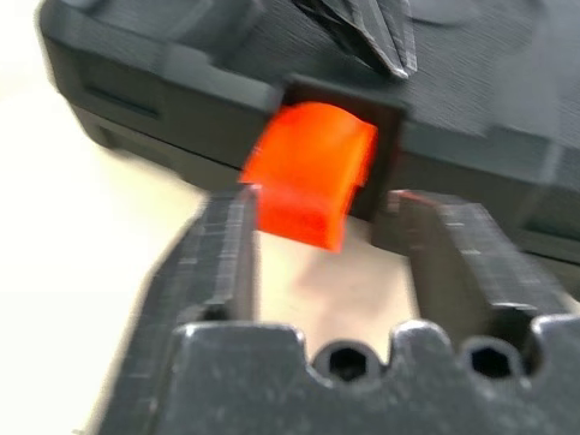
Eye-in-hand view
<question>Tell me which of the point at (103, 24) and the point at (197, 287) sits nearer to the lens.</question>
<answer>the point at (197, 287)</answer>
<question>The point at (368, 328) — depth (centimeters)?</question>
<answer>about 15.8 centimetres</answer>
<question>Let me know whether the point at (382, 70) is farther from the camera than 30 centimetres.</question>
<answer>no</answer>
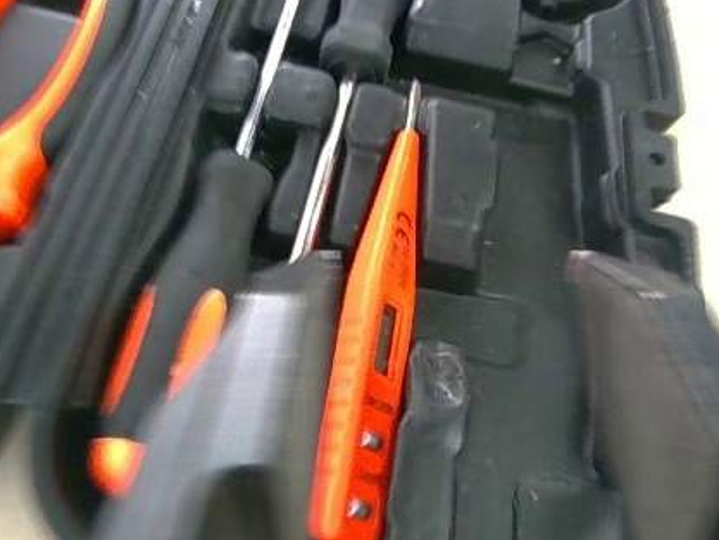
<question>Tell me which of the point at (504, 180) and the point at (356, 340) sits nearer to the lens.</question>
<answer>the point at (356, 340)</answer>
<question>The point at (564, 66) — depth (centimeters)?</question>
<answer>about 21.4 centimetres</answer>
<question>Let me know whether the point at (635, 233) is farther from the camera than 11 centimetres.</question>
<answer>yes</answer>
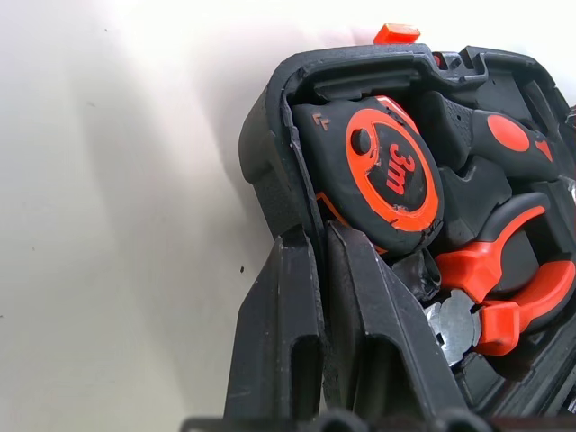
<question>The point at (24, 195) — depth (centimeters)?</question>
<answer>about 9.8 centimetres</answer>
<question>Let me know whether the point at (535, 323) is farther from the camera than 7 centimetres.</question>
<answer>yes</answer>
